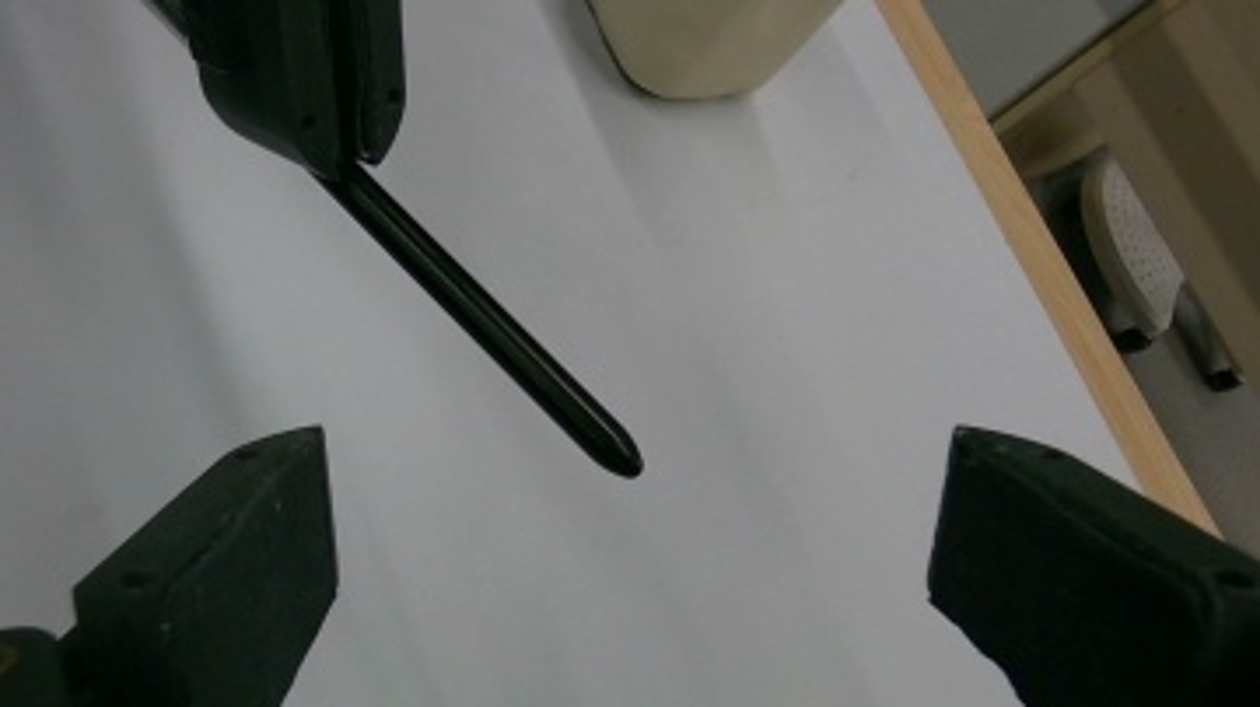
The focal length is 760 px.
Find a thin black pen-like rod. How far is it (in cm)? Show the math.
Position in the image: (421, 253)
Edge pixels: (340, 174), (640, 474)
Apparent size = √((640 - 340)² + (474 - 174)²) = 424 px
True size ≈ 7.2 cm
Depth = focal length × true size / apparent size = 760 × 7.2 / 424 = 12.9 cm
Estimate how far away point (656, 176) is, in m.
0.299
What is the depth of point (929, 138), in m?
0.401
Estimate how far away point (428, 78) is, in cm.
26.6
